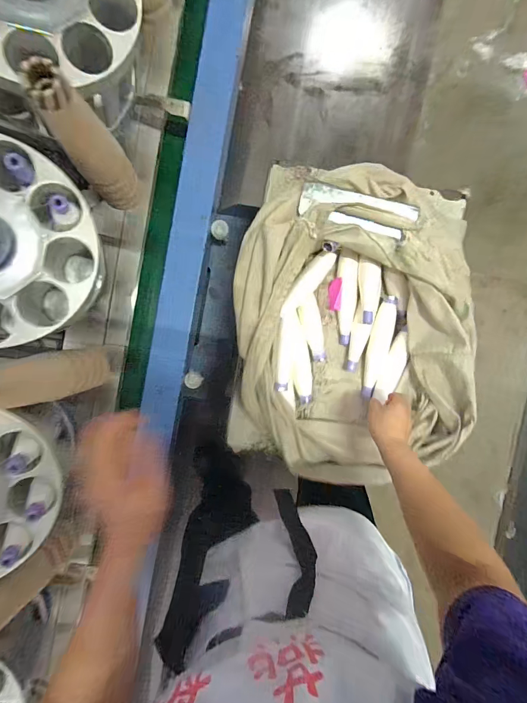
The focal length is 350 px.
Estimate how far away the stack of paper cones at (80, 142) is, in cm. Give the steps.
Edge pixels: (25, 60), (136, 206)
Physical span ≈ 24.1 cm
Span in the image = √((136 - 25)² + (206 - 60)²) = 183 px
Depth = focal length · physical span / span in the image = 350 · 24.1 / 183 = 46.1 cm
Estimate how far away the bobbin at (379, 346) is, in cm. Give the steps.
Edge pixels: (392, 296), (365, 397)
Physical span ≈ 20.6 cm
Span in the image = √((392 - 365)² + (397 - 296)²) = 105 px
Depth = focal length · physical span / span in the image = 350 · 20.6 / 105 = 68.7 cm
